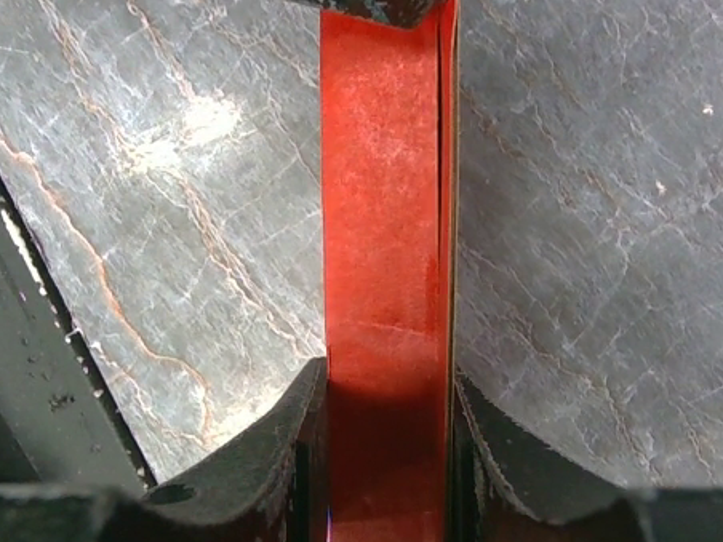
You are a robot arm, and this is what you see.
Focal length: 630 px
Is the spot at (347,453) less than 0.23 meters from the camera? -> Yes
camera to the spot at (21,85) longer than camera to the spot at (359,291)? -> Yes
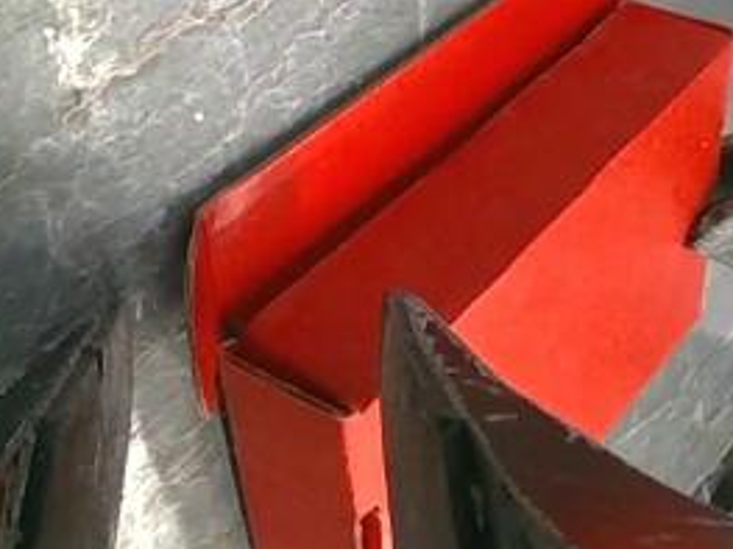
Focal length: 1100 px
Is the spot at (422,112) less than 0.34 meters from the camera? -> Yes
camera to the spot at (508,96) longer than camera to the spot at (305,508)? -> Yes
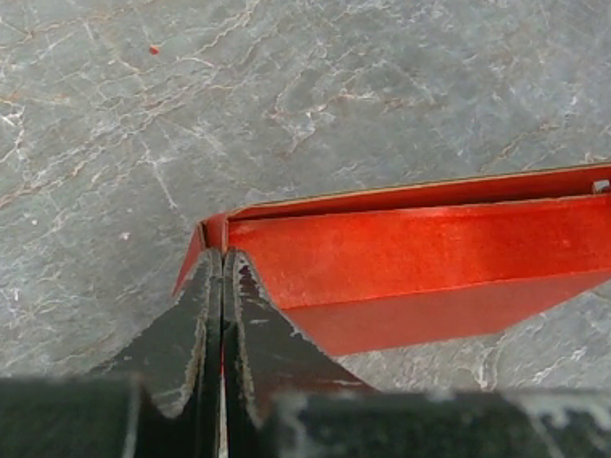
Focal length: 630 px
Is the spot at (299,254) less than 0.2 meters from the camera? -> Yes
camera to the spot at (587,243) longer than camera to the spot at (463,134)? -> No
